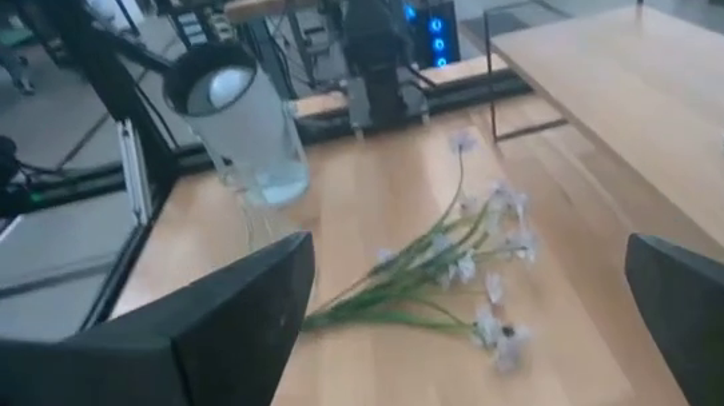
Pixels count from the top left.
Looking through the camera, the vase seen at (221, 95) is about 18.6 inches away.
The lateral move that lines the hand up with the vase seen at (221, 95) is 9.3 inches to the left.
